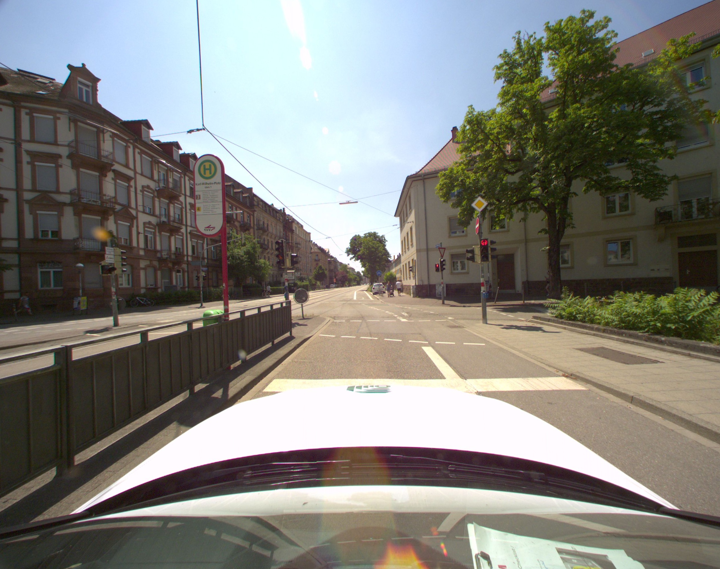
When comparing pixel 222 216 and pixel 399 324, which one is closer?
pixel 222 216

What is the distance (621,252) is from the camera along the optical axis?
16.9 m

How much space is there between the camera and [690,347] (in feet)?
15.9

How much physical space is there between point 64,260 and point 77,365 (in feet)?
75.2

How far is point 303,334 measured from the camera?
8.00m

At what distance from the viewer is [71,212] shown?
68.3 feet

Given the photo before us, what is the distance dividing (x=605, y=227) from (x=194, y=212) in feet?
73.2

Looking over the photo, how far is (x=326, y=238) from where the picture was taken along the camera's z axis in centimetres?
2452

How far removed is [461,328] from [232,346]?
704 centimetres

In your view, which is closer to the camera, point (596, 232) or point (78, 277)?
point (596, 232)

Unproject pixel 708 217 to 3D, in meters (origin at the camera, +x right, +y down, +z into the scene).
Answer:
(17.63, -3.31, 13.84)

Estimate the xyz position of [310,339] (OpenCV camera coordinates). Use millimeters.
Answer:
(-1544, 1556, 7559)

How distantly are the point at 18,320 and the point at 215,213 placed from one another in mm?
21552

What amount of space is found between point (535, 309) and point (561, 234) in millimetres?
5983

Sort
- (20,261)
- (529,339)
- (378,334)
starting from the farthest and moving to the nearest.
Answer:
(20,261) > (378,334) > (529,339)

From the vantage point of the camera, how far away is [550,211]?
15.6 m

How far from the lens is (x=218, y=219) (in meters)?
4.60

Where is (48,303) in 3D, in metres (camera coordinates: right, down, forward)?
(-23.72, 1.52, 20.17)

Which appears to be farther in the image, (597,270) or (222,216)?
(597,270)

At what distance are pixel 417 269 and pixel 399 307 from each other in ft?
25.1

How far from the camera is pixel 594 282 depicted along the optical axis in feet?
57.6

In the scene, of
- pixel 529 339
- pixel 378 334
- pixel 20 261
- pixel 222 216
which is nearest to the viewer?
pixel 222 216

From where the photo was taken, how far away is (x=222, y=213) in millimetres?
4619
